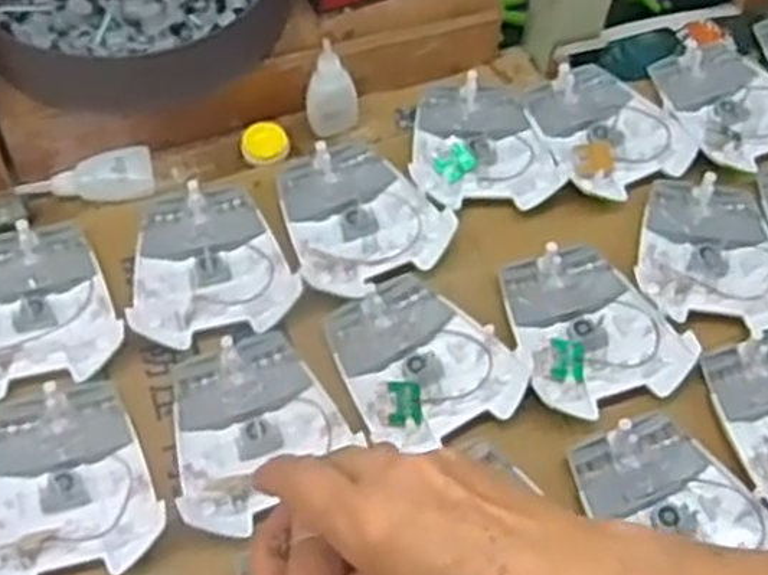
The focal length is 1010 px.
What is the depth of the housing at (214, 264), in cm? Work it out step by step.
Opposite edges: (132, 282), (303, 283)
Physical size ≈ 10.6 cm
Size in pixels = √((303 - 132)² + (283 - 282)²) = 171 px
Distance = focal length · physical size / size in pixels = 1010 · 10.6 / 171 = 62.6 cm
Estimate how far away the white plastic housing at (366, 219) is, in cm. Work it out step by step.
Opposite edges: (283, 219), (458, 219)
Physical size ≈ 11.2 cm
Size in pixels = 458 - 283 = 175 px
Distance = focal length · physical size / size in pixels = 1010 · 11.2 / 175 = 64.6 cm
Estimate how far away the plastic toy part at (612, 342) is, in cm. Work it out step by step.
Opposite edges: (511, 264), (663, 397)
Physical size ≈ 12.1 cm
Size in pixels = √((663 - 511)² + (397 - 264)²) = 202 px
Distance = focal length · physical size / size in pixels = 1010 · 12.1 / 202 = 60.5 cm
